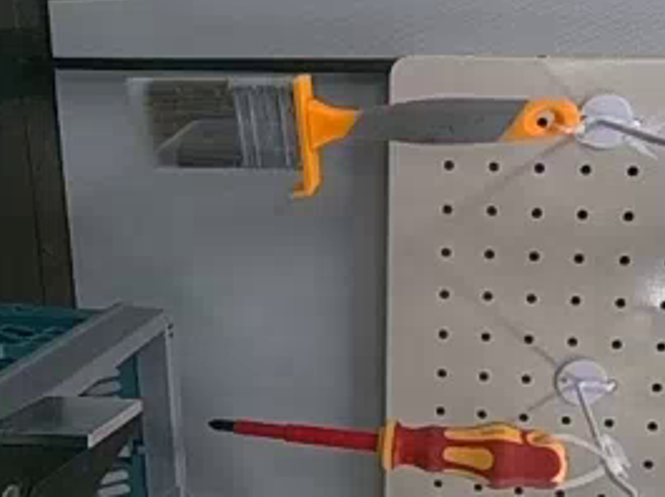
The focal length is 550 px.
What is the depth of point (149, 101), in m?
0.28
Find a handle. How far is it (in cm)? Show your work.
Location: (505, 455)
Endpoints: (382, 454), (565, 458)
Size in the image = √((565 − 382)² + (458 − 454)²) = 183 px
Actual size ≈ 9.8 cm
Depth = focal length × actual size ÷ size in the image = 550 × 9.8 ÷ 183 = 29.5 cm
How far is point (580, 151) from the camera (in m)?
0.36
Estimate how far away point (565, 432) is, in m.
0.39
